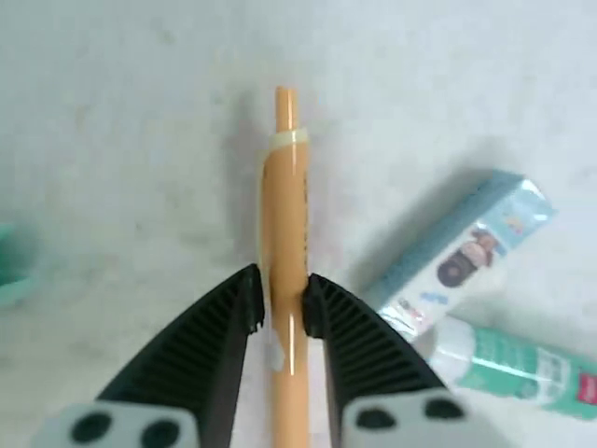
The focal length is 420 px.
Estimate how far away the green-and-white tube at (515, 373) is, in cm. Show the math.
Actual span: about 1.8 cm
Endpoints: (510, 397), (524, 339)
Apparent span = sqrt((524 - 510)^2 + (397 - 339)^2) = 60 px
Depth = focal length * actual span / apparent span = 420 * 1.8 / 60 = 12.6 cm
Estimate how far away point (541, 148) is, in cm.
13.6
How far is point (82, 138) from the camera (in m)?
0.134
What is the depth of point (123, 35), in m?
0.126
